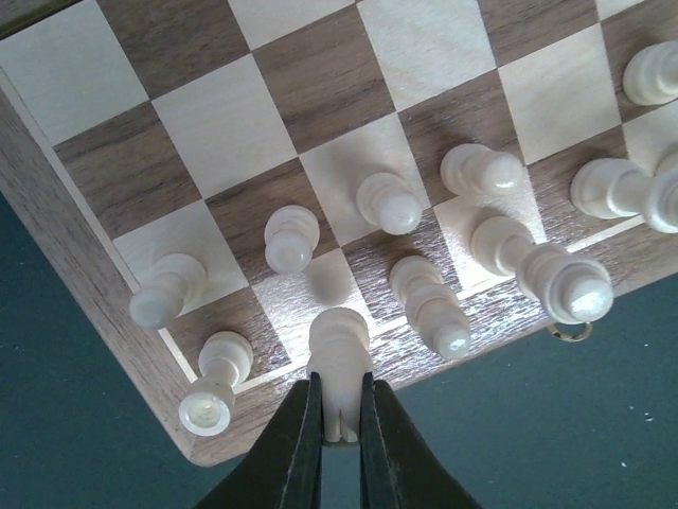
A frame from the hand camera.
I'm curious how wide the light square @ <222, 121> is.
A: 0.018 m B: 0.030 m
B
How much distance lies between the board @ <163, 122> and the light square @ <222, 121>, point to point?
0.016 m
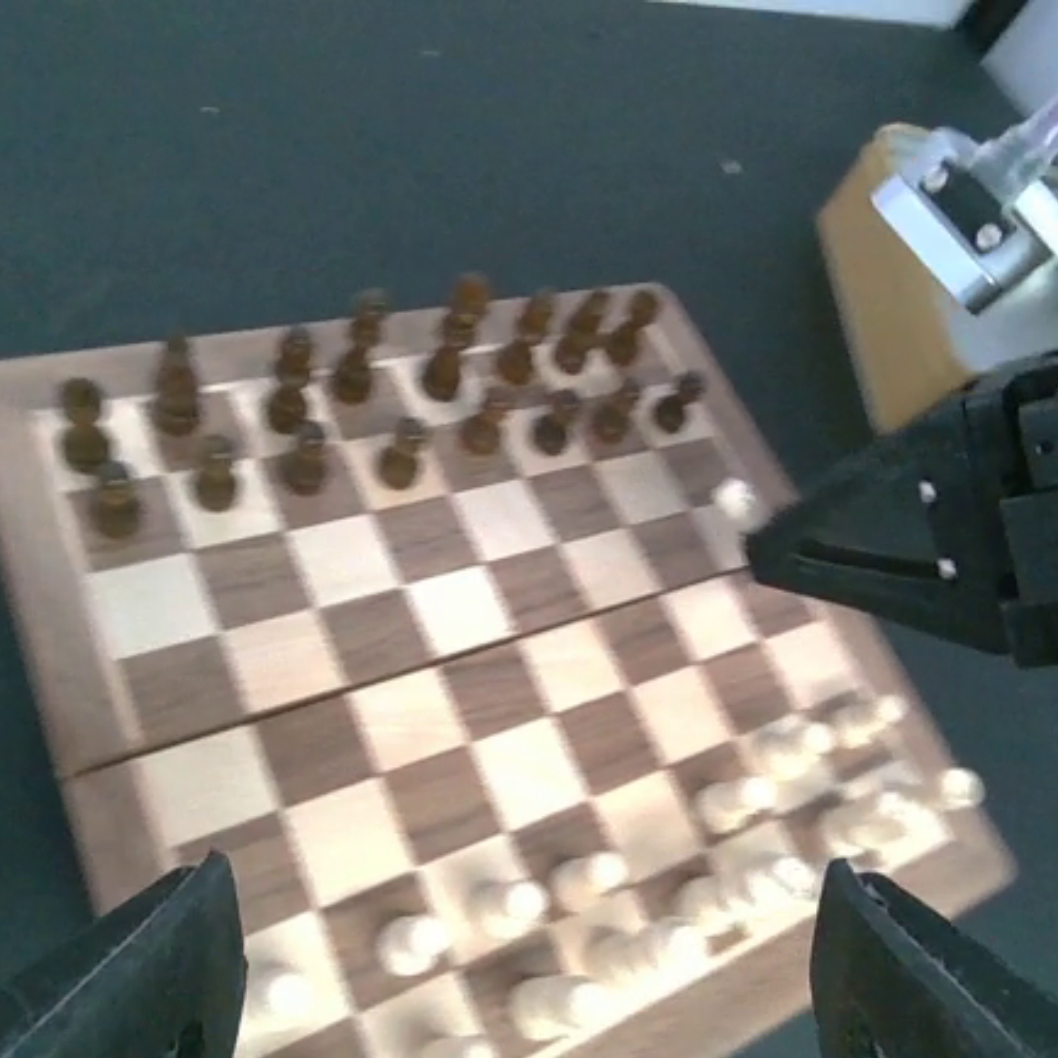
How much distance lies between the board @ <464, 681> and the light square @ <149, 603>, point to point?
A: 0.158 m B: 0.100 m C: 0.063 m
B
